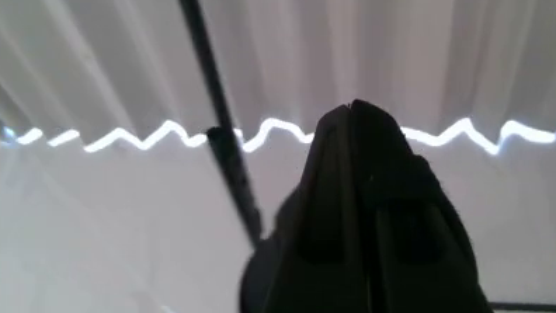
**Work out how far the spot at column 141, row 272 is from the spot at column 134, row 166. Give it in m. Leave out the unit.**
0.37

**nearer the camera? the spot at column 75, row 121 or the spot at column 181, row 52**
spot at column 181, row 52

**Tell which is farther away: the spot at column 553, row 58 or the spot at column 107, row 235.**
spot at column 107, row 235

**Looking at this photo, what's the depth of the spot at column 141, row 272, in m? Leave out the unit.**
1.32

